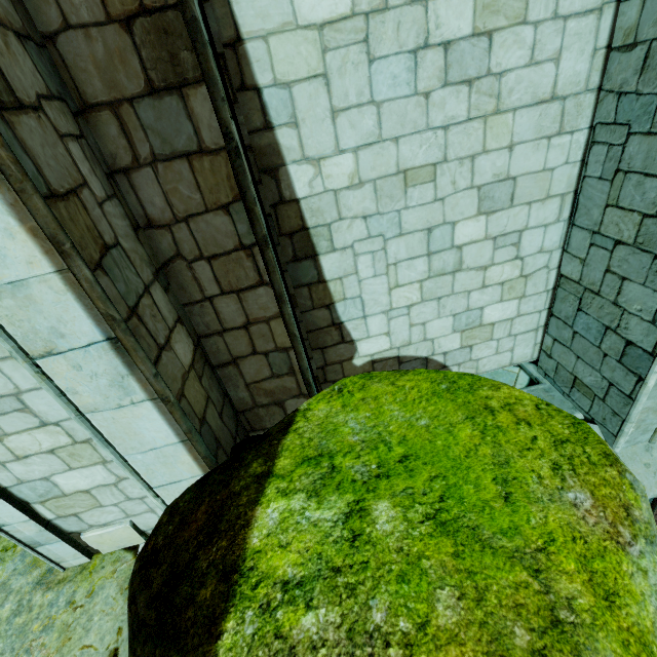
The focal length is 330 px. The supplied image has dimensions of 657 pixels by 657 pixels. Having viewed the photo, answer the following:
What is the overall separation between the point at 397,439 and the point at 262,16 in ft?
11.1

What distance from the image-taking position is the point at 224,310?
328 cm

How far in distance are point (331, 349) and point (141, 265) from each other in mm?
2667

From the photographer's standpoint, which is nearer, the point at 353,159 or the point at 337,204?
the point at 353,159

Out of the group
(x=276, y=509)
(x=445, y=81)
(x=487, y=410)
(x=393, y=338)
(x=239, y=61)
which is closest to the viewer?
(x=276, y=509)

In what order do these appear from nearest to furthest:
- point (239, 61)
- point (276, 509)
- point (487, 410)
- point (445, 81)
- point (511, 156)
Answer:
point (276, 509), point (487, 410), point (239, 61), point (445, 81), point (511, 156)

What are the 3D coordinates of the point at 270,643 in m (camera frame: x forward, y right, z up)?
(0.93, -0.16, -0.89)

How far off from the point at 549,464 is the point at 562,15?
3971 millimetres

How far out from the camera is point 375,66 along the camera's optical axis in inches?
117

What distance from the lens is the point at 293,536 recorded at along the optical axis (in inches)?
46.6

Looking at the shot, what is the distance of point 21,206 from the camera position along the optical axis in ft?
5.49

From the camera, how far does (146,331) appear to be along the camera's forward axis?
241 centimetres

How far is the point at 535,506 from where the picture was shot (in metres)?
1.22

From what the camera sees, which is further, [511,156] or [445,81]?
[511,156]

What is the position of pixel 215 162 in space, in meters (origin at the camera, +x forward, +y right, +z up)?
(2.58, -0.89, 1.30)

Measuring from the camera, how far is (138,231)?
2676 millimetres

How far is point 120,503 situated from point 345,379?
10.4 ft

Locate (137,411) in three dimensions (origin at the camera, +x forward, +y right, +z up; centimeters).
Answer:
(250, -146, -63)

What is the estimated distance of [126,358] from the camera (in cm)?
224

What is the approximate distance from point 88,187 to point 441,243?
3504 mm

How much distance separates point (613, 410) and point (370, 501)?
440 cm

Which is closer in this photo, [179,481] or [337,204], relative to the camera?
[179,481]

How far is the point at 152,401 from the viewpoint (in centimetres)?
248
